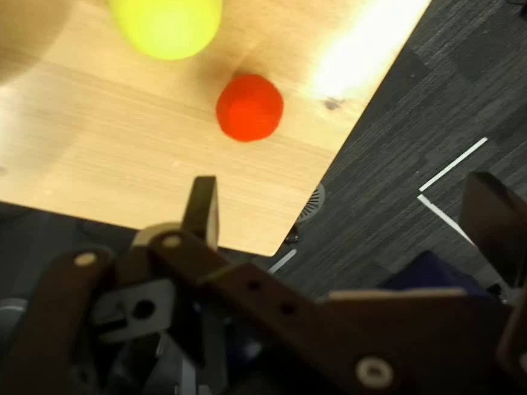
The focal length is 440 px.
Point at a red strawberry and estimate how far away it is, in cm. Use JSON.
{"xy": [249, 108], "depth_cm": 27.9}
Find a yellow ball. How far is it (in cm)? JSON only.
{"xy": [167, 9], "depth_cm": 21.7}
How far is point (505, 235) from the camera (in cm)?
13.2
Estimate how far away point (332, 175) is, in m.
1.534
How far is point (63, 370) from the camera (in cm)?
7.2
